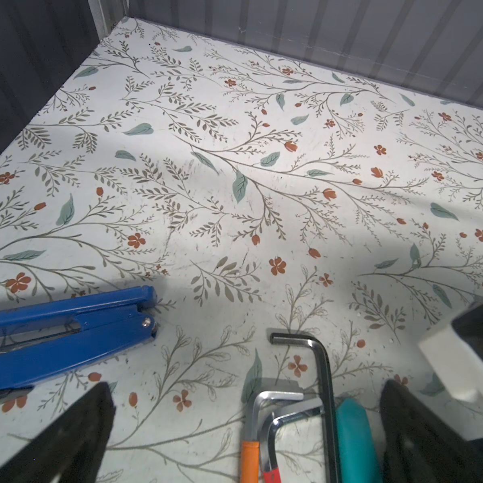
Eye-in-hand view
**If the blue stapler were pushed directly toward the centre of the photo, which way would it move in the image, right or left?**
Right

**Where would the blue stapler land, top or bottom, once the image is given a quarter-turn clockwise?**
Top

